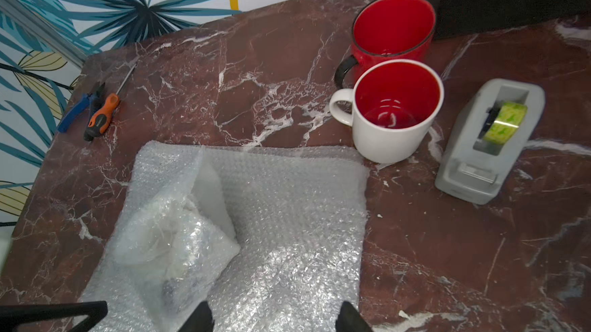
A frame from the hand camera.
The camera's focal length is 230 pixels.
If you had to move the bubble wrap at [294, 199] by hand to line it up with the gripper, which sideways direction in the image would you move it?
A) left B) right
A)
Hey, if I nudge the gripper 0.12 m forward, are the fingertips going to end up short of the red mug at [394, 25]?
A) No B) Yes
B)
Relative to the red mug at [394, 25], which way is the bubble wrap at [294, 199] in the photo: right or left?
A) left B) right
A)
In image coordinates, must the bubble wrap at [294, 199] move up or down to reach the red mug at [394, 25]?
A) up B) down
A)
